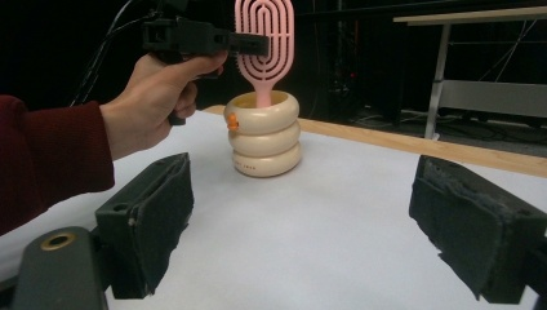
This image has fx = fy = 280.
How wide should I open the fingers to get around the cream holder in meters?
0.10 m wide.
